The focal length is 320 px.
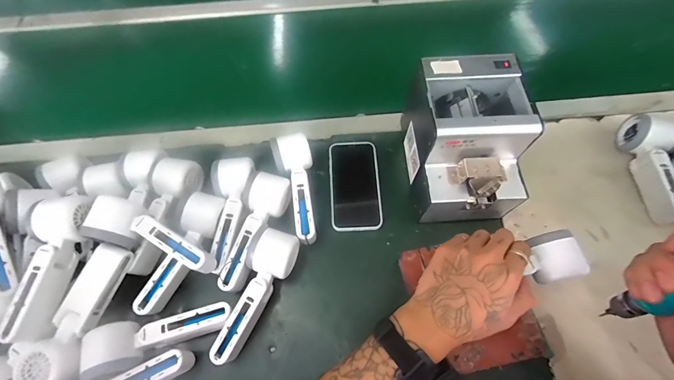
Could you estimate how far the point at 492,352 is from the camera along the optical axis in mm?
354

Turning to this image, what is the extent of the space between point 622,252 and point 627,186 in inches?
4.49

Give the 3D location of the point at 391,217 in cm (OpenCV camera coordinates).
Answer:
(7.9, 3.9, 46.0)

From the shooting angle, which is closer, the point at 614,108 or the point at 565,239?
the point at 565,239

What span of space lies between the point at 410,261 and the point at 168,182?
0.341 metres

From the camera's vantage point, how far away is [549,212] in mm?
461

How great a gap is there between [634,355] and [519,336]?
160 millimetres

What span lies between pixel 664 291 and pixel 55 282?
60.1 cm

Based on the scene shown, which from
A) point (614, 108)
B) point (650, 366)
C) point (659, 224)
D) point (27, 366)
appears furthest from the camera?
point (614, 108)

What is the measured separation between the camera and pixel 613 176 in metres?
0.487

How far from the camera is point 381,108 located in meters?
0.833

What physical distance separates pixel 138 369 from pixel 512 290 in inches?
15.78

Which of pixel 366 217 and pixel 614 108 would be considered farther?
pixel 614 108

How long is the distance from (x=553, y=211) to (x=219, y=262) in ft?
1.557

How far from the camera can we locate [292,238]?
0.417 meters

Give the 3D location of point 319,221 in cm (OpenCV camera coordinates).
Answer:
(-2.5, 4.6, 46.0)

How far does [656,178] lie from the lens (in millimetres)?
444

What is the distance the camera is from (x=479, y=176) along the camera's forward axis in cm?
37.8

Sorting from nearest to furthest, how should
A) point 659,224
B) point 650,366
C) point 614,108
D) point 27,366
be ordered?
point 27,366 < point 650,366 < point 659,224 < point 614,108

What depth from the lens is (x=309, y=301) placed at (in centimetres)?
41.7

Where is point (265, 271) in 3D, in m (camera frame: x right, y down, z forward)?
(-0.090, 0.102, 0.394)

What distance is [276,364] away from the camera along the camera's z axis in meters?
0.390

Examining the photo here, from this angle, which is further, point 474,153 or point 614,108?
point 614,108
